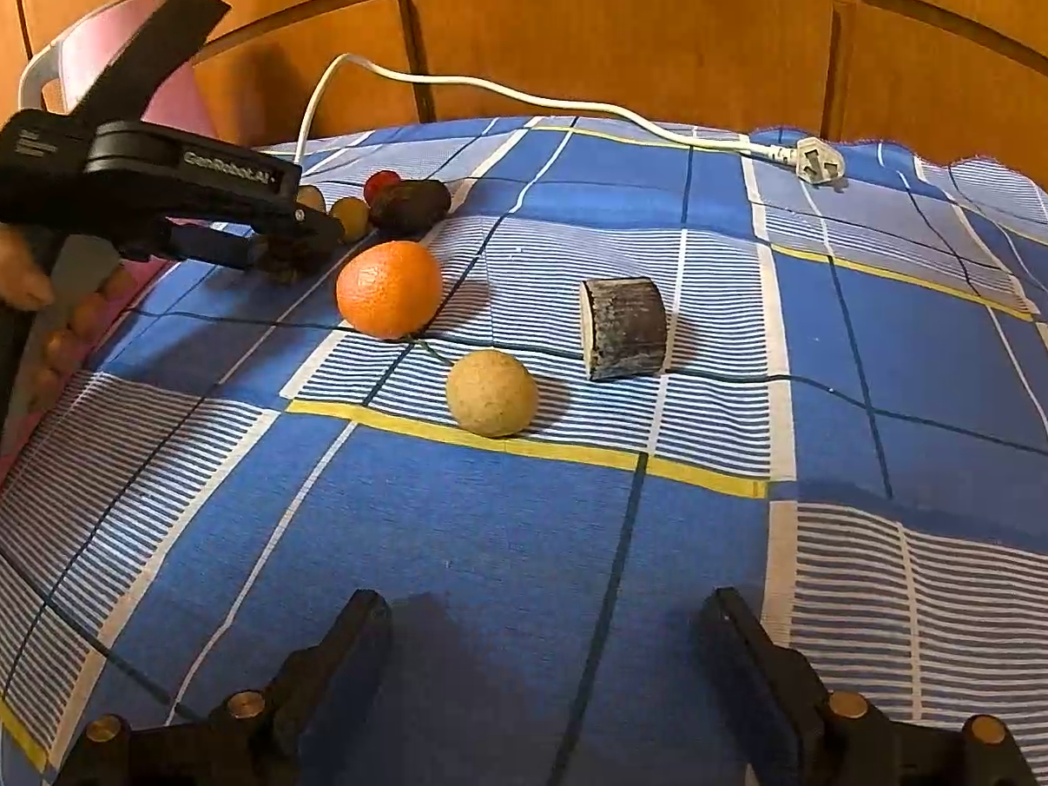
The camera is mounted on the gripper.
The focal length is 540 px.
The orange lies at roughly 17.8 cm from the camera.
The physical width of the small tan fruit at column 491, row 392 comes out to 2.7 cm.
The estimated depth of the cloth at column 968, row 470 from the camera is 13.9 cm.
